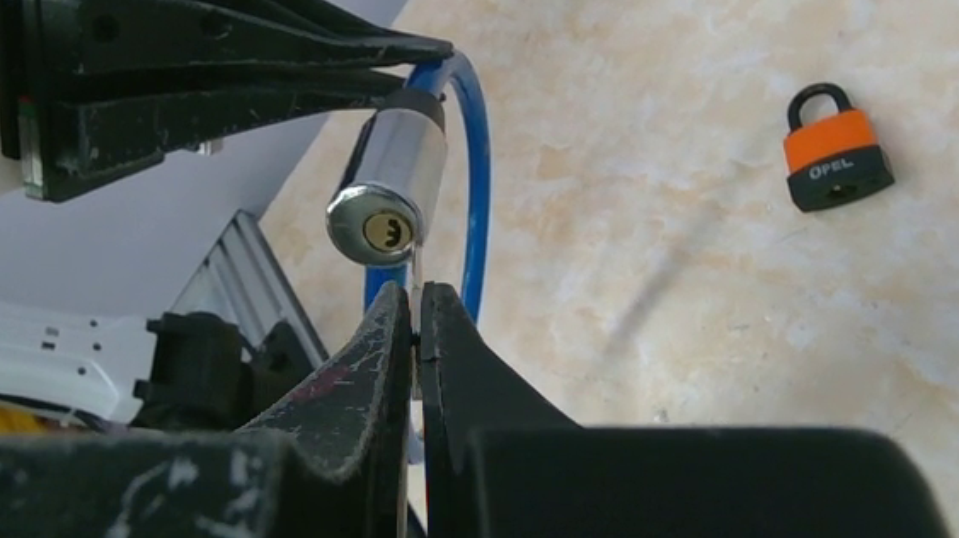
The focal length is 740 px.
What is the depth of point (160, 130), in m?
0.21
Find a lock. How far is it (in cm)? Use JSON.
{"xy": [837, 157], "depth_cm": 36.4}
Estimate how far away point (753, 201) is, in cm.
41.1
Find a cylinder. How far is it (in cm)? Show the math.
Location: (385, 200)
Opposite edges: (350, 159), (436, 197)
Apparent span = √((436 - 350)² + (197 - 159)²) = 94 px
Actual span ≈ 2.4 cm
Depth = focal length · actual span / apparent span = 740 · 2.4 / 94 = 18.9 cm
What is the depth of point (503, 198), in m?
0.56
